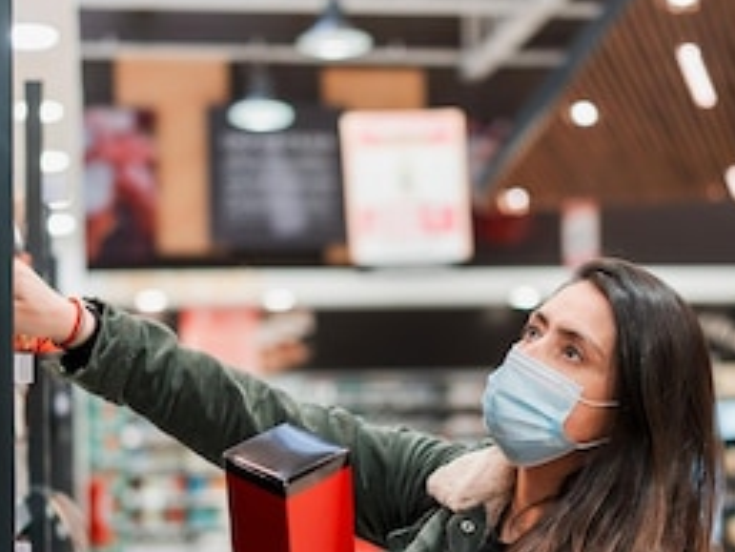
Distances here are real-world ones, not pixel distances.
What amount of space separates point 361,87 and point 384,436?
15.5 meters

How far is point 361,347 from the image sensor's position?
62.4 ft

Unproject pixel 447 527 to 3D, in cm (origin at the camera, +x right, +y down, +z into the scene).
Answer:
(10, 32, 203)

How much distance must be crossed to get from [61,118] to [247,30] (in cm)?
1061

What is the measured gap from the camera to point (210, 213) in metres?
15.8

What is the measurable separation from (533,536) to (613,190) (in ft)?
38.3

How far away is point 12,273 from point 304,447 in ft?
1.34

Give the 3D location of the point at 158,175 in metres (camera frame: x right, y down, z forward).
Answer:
(-2.13, -1.02, 16.72)

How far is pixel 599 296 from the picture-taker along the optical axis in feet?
6.66

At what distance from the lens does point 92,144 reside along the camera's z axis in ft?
53.8

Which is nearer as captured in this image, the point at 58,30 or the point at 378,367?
the point at 58,30

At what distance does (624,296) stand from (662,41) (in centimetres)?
806

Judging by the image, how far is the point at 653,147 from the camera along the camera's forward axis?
12.0 metres

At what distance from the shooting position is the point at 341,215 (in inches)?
614

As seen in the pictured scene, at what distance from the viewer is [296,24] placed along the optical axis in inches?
726

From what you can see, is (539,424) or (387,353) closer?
(539,424)

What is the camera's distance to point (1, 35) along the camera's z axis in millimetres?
1954

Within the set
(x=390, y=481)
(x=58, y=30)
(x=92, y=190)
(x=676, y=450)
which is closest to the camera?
(x=676, y=450)

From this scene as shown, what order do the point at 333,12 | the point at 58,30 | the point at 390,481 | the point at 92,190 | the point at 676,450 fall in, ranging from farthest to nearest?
the point at 92,190
the point at 333,12
the point at 58,30
the point at 390,481
the point at 676,450

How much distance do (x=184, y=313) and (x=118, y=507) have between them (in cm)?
478

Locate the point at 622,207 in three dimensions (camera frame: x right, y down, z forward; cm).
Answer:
(285, -77, 1806)

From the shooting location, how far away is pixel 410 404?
19.1m

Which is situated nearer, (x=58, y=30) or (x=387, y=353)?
(x=58, y=30)
